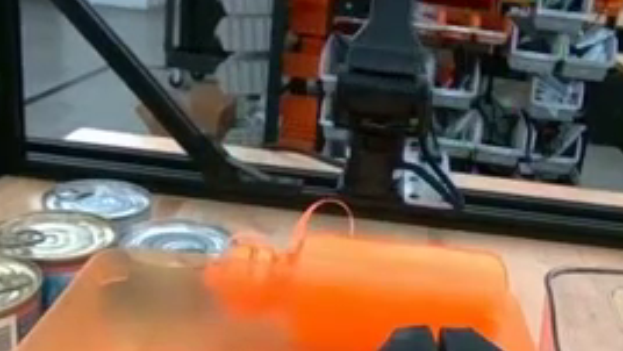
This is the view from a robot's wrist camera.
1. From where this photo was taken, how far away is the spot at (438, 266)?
That's 0.47 metres.
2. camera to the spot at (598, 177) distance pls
I'd say 3.01 metres.
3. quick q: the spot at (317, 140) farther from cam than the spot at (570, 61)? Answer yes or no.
yes
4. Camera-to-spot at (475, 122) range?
Close to 2.23 metres.
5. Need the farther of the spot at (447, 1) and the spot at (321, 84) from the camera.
The spot at (321, 84) is the farther one.
